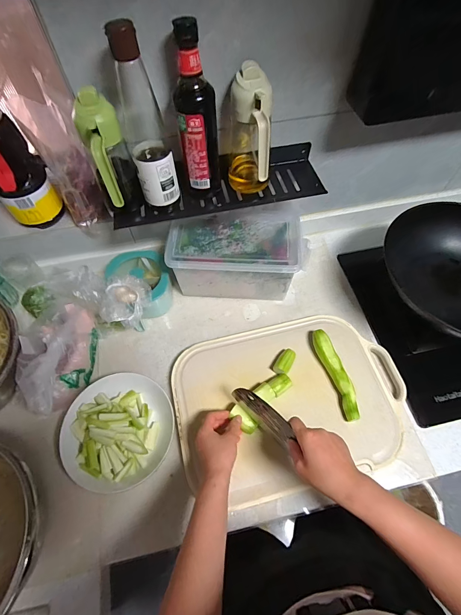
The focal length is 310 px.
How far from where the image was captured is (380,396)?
0.598m

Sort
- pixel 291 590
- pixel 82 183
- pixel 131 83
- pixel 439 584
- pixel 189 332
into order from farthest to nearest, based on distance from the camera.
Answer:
pixel 189 332 > pixel 82 183 > pixel 131 83 > pixel 291 590 > pixel 439 584

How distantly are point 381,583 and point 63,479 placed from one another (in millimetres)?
520

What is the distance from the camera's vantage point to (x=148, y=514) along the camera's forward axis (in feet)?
1.773

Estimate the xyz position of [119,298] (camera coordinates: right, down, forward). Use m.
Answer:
(-0.224, -0.018, 0.626)

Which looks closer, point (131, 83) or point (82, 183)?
point (131, 83)

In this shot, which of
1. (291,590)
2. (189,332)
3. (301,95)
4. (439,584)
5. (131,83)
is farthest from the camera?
(189,332)

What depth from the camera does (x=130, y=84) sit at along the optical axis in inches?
17.37

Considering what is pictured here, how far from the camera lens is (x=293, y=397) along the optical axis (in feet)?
1.997

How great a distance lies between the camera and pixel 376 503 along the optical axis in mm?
366

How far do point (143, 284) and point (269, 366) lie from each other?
0.985 feet

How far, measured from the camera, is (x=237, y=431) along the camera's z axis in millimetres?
538

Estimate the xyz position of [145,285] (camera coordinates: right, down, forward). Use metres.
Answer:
(-0.165, -0.043, 0.606)

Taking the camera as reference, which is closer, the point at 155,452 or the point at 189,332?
the point at 155,452

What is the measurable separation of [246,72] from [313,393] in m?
0.548

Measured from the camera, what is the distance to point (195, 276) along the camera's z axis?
26.10 inches

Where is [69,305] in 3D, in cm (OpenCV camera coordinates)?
(-34.7, -0.5, 67.2)

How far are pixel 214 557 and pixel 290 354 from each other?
348mm

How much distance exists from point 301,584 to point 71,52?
72.8cm

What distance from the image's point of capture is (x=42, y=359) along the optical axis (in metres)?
0.547

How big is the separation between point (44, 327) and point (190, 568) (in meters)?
0.518

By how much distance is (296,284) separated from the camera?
752mm

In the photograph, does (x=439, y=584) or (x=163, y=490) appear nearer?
(x=439, y=584)
